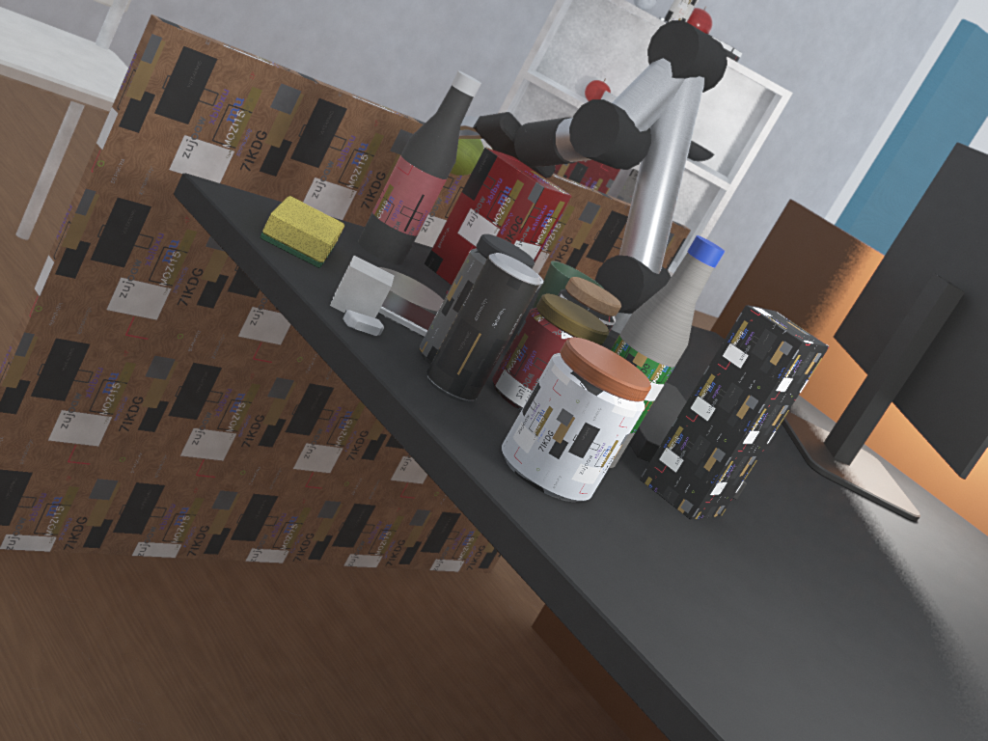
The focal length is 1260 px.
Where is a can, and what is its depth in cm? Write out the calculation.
Location: (482, 327)
Endpoints: (446, 395), (519, 261)
Size in pixels = sqrt((519 - 446)**2 + (395 - 261)**2) = 153 px
True size ~ 13.9 cm
Depth = focal length * true size / size in pixels = 1260 * 13.9 / 153 = 114.5 cm
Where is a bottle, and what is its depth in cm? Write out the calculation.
Location: (418, 177)
Endpoints: (378, 256), (469, 77)
Size in pixels = sqrt((469 - 378)**2 + (256 - 77)**2) = 201 px
True size ~ 23.1 cm
Depth = focal length * true size / size in pixels = 1260 * 23.1 / 201 = 144.8 cm
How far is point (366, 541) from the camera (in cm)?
217.6
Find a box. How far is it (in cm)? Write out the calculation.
Location: (733, 412)
Endpoints: (672, 506), (790, 321)
Size in pixels = sqrt((790 - 672)**2 + (506 - 321)**2) = 219 px
True size ~ 20.5 cm
Depth = focal length * true size / size in pixels = 1260 * 20.5 / 219 = 117.9 cm
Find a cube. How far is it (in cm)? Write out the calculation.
Location: (362, 288)
Endpoints: (352, 310), (374, 266)
Size in pixels = sqrt((374 - 352)**2 + (310 - 266)**2) = 49 px
True size ~ 4.9 cm
Depth = focal length * true size / size in pixels = 1260 * 4.9 / 49 = 126.0 cm
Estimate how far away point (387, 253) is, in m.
1.477
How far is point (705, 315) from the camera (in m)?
6.254
